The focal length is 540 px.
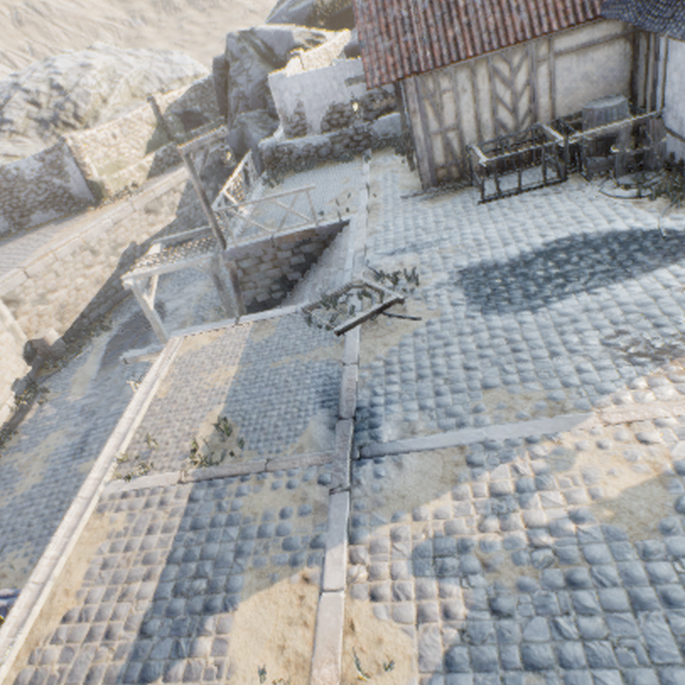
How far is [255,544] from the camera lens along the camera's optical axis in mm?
6689

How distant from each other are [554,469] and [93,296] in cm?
2172

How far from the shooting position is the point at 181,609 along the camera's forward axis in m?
6.14

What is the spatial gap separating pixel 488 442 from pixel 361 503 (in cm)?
185

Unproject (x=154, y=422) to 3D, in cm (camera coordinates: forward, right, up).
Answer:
(963, -345, -149)

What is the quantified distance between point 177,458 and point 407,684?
5.14 m

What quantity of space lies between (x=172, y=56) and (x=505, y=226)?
3544 cm

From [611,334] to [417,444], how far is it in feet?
11.4

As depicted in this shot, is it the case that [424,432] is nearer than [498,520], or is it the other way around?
[498,520]

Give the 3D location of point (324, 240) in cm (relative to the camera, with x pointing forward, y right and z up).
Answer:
(1587, -55, 290)

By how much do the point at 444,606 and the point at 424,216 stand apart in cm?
1047

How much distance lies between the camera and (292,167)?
21.1m

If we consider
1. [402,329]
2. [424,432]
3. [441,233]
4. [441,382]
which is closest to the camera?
[424,432]

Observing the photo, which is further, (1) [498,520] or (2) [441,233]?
(2) [441,233]

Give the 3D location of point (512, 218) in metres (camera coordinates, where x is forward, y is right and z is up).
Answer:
(12.57, 3.78, 2.73)

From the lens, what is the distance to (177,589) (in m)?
6.39

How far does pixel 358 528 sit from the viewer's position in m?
6.49

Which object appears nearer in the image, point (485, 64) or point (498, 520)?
point (498, 520)

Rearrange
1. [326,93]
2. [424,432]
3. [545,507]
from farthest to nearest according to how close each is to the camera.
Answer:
[326,93]
[424,432]
[545,507]

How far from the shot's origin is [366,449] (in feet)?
24.9

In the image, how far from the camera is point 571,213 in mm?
11999

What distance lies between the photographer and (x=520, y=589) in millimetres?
5379

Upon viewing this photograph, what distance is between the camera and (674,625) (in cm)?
479
